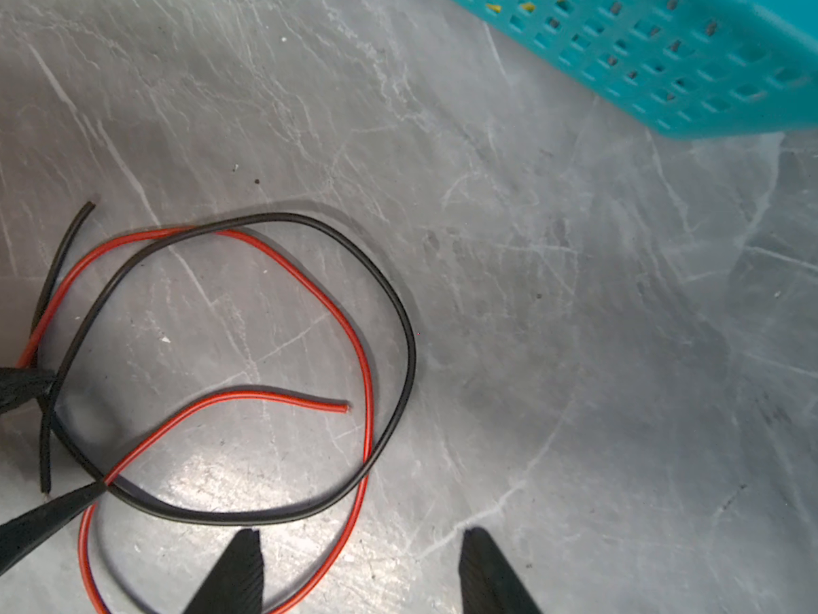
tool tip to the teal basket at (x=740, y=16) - 119 millimetres
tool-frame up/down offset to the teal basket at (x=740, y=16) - 93 millimetres up
